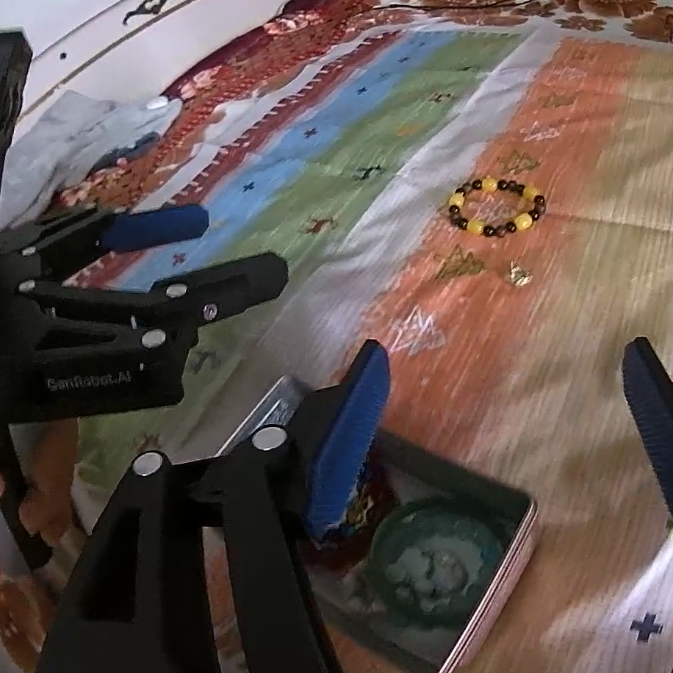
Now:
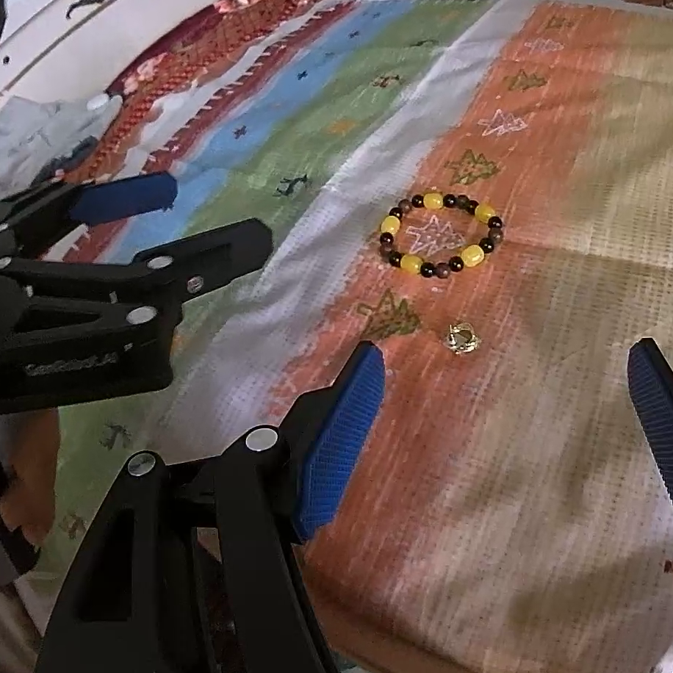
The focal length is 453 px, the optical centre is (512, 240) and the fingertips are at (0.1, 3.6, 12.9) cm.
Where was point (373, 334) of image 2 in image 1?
[446, 275]
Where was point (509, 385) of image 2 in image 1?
[556, 306]
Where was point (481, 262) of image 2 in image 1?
[530, 226]
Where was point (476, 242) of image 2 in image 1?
[525, 212]
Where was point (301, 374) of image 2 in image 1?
[388, 302]
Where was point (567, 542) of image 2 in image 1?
[606, 413]
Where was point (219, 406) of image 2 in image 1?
[315, 327]
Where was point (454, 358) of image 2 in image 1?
[513, 288]
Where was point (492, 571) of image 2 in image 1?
[548, 439]
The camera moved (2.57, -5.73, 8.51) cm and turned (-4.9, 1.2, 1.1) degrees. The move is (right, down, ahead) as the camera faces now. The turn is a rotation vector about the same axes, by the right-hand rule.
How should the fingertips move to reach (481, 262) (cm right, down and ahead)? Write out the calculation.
Same point in image 1: (530, 226)
Lens distortion: small
Without the rotation = (530, 226) rotated by (4.9, -1.2, -1.1) degrees = (520, 187)
Parallax in y = 187 - 262 = -75 px
Pixels from centre = 187 - 240 = -53 px
Depth = (focal length × move down - pixels from centre × move ahead) / parallax = (453 × (-5.73) - (-53) × 8.51) / (-75) = (-2595.69 - (-451.03)) / (-75) = -2144.66 / (-75) = 28.6 cm
Right of the camera = (x - centre x) × depth / focal length = (481 - 512) × 28.6 / 453 = -2.0 cm
Down from the camera = (y - centre y) × depth / focal length = (262 - 240) × 28.6 / 453 = 1.4 cm
From the fingertips = (right, down, depth) - fingertips = (-2.0, 1.4, 28.6) - (0.1, 3.6, 12.9) = (-2.1, -2.2, 15.7) cm
Between the fingers? no
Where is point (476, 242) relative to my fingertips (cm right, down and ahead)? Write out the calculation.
Same point in image 1: (525, 212)
Lens distortion: small
Without the rotation = (525, 212) rotated by (4.9, -1.2, -1.1) degrees = (515, 173)
Parallax in y = 173 - 242 = -69 px
Pixels from centre = 173 - 240 = -67 px
Depth = (focal length × move down - pixels from centre × move ahead) / parallax = (453 × (-5.73) - (-67) × 8.51) / (-69) = (-2595.69 - (-570.17)) / (-69) = -2025.52 / (-69) = 29.4 cm
Right of the camera = (x - centre x) × depth / focal length = (476 - 512) × 29.4 / 453 = -2.3 cm
Down from the camera = (y - centre y) × depth / focal length = (242 - 240) × 29.4 / 453 = 0.1 cm
From the fingertips = (right, down, depth) - fingertips = (-2.3, 0.1, 29.4) - (0.1, 3.6, 12.9) = (-2.4, -3.5, 16.5) cm
Between the fingers? no
